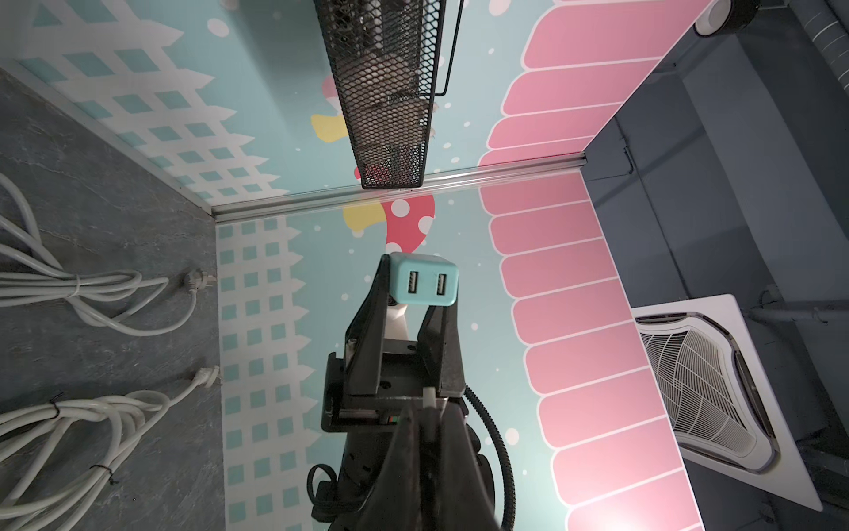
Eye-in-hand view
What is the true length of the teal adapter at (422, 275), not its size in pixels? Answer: 4.3 cm.
